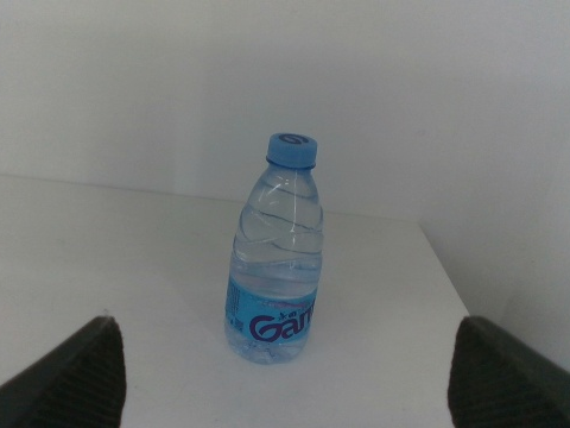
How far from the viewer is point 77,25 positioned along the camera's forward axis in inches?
21.76

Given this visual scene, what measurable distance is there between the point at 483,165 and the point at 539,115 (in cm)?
7.7

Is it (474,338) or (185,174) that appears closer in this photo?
(474,338)

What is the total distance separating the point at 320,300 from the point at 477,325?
378mm

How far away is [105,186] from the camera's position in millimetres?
632

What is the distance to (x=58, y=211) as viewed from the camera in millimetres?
564

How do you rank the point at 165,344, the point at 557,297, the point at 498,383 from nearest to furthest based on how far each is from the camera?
the point at 498,383
the point at 165,344
the point at 557,297

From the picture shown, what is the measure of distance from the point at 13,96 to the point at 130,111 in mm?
129

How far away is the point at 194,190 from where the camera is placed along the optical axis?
640 millimetres

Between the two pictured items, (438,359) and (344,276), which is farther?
(344,276)

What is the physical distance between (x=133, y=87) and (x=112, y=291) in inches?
9.75

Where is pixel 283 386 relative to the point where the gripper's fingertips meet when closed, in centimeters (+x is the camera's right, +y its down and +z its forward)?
(-0.1, 8.8, 25.8)

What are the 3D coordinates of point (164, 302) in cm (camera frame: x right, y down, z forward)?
(-10.1, 7.4, 44.5)

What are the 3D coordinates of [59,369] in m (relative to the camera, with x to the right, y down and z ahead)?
(-0.038, 0.026, 0.089)

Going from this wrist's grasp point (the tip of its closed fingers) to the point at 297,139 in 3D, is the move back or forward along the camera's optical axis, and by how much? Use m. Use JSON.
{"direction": "forward", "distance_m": 0.224}

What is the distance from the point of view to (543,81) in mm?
599

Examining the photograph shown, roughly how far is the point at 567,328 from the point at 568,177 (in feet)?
0.541

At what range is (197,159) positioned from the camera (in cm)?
62.2

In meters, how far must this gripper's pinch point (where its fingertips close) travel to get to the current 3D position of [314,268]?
0.253

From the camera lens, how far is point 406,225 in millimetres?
670

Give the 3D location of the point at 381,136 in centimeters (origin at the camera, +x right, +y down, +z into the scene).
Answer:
(11.0, -8.8, 61.9)

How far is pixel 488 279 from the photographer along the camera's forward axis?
70.8 cm

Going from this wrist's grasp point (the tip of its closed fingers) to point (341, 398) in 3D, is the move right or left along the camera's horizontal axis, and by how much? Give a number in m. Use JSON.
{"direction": "right", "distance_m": 0.039}

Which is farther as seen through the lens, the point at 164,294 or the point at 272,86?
the point at 272,86

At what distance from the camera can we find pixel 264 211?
35.0cm

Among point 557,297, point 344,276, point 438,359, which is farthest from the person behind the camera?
point 557,297

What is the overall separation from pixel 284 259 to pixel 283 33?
0.303 m
